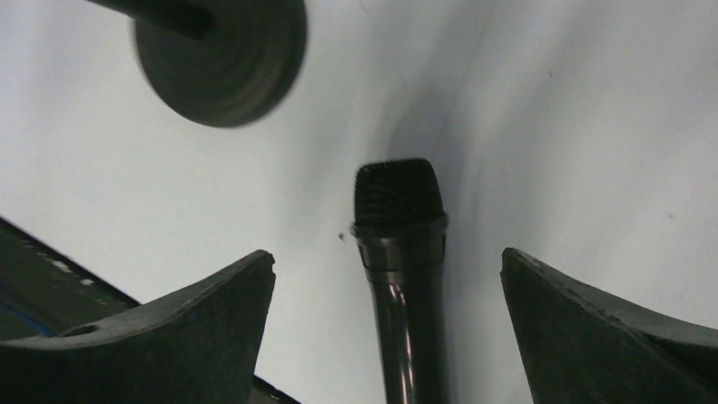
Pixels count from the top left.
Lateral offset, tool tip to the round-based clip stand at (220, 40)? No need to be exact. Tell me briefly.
Best guess: 9 cm left.
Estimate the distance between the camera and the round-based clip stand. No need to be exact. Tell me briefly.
Looks like 22 cm.
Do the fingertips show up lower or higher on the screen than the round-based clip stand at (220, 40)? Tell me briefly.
The fingertips are lower in the picture.
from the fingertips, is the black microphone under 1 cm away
No.
